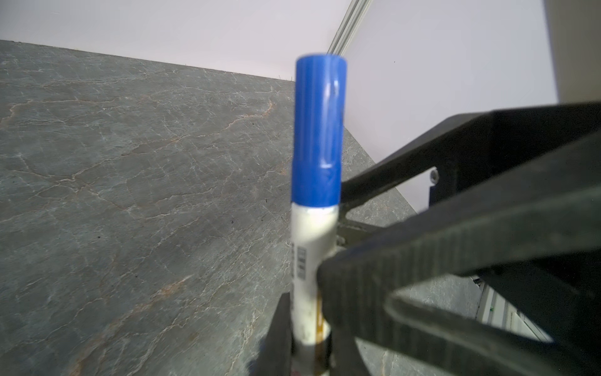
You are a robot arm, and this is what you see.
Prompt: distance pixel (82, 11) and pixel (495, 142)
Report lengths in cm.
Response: 53.6 centimeters

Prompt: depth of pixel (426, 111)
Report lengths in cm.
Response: 55.0 centimeters

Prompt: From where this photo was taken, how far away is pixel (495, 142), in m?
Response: 0.082 meters

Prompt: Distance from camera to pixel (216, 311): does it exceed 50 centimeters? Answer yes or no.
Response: No

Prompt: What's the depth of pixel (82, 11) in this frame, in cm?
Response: 32.5 centimeters

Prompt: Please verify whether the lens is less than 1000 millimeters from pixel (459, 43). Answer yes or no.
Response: Yes

